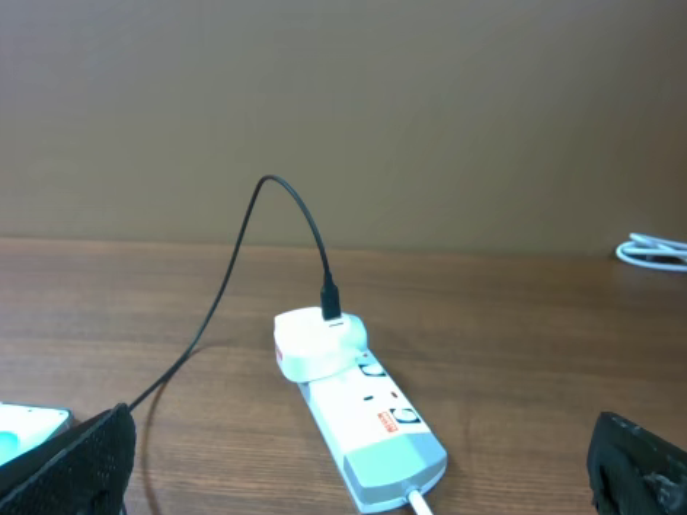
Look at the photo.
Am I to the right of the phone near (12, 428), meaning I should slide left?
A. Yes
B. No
A
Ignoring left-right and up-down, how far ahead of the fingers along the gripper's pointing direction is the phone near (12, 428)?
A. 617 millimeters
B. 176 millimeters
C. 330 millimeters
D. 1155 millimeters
B
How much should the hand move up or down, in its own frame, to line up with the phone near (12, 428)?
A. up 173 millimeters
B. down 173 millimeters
B
